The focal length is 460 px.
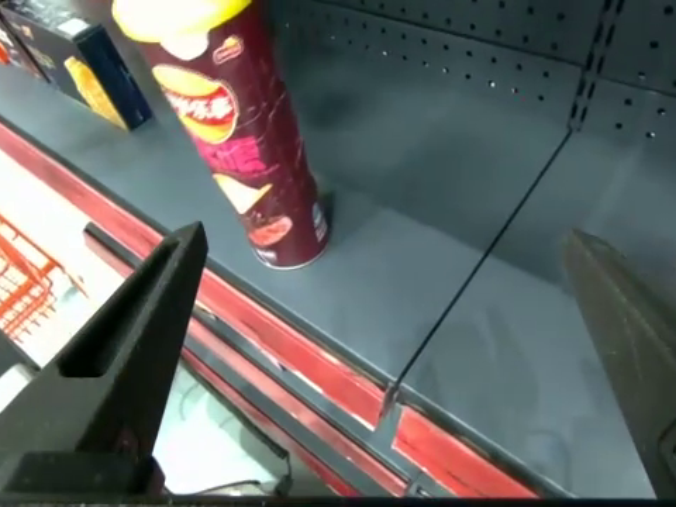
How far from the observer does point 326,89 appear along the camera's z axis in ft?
1.638

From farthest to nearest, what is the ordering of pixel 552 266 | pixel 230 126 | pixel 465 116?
1. pixel 465 116
2. pixel 552 266
3. pixel 230 126

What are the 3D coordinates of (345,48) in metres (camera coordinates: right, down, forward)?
(0.009, -0.234, 0.522)

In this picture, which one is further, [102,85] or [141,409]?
[102,85]

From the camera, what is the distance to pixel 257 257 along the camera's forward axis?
0.388m

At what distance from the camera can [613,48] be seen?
1.148 ft

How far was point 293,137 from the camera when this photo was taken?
0.290 meters

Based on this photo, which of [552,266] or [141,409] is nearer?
[141,409]

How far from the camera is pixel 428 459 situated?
30.7cm

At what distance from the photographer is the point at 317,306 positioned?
0.353m

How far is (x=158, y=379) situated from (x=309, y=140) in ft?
1.288

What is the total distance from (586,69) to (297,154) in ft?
0.860

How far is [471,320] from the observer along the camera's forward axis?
0.328m

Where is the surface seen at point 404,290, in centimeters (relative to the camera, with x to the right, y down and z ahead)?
(5.1, 2.8, 34.9)

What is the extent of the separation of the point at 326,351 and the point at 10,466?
0.276 m

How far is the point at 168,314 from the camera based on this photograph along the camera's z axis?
0.098 m

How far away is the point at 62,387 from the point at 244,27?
0.194 metres

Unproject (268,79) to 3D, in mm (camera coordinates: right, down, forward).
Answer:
(-37, -93, 247)

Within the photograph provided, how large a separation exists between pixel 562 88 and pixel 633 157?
8.5 centimetres

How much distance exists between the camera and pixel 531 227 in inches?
14.36

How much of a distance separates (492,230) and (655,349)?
29.8 centimetres

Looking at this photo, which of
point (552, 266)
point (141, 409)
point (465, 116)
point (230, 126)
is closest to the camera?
point (141, 409)

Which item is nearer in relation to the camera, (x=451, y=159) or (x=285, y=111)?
(x=285, y=111)
